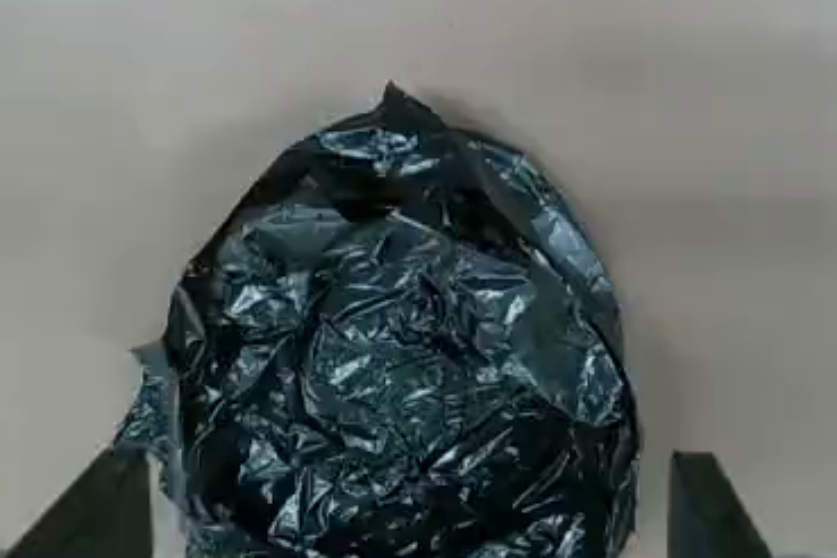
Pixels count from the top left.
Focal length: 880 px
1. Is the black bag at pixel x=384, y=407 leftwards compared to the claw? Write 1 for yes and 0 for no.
1
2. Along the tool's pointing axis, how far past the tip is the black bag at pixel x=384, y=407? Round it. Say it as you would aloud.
Forty-one centimetres
